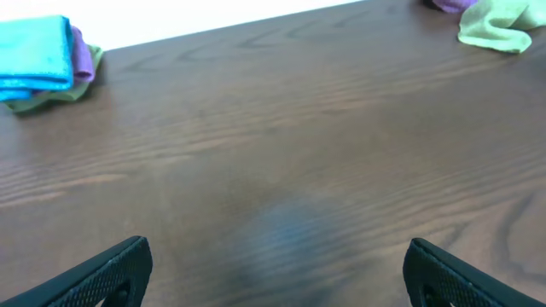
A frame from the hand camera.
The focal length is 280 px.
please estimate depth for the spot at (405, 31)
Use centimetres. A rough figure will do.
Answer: About 51 centimetres
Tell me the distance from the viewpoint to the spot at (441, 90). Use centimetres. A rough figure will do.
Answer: About 38 centimetres
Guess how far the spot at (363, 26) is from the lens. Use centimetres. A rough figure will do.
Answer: About 54 centimetres
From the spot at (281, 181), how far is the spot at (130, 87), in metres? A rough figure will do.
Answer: About 0.30 metres
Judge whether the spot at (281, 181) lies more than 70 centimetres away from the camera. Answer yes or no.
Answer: No
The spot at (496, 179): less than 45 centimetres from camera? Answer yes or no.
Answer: Yes
